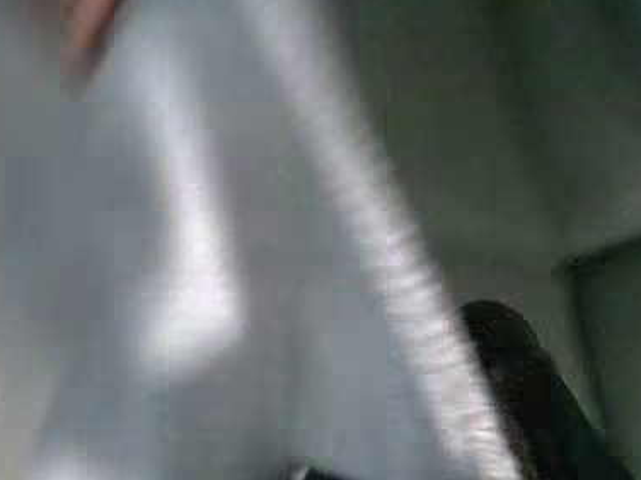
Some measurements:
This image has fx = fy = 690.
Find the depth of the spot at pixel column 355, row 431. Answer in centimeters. Maybe 7.0cm.
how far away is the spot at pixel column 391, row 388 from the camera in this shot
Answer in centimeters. It's about 6.9cm away.
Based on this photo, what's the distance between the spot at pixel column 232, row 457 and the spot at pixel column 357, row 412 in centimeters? Close to 1.5cm.
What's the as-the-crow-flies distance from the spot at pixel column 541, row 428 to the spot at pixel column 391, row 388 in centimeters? Just about 1.5cm.
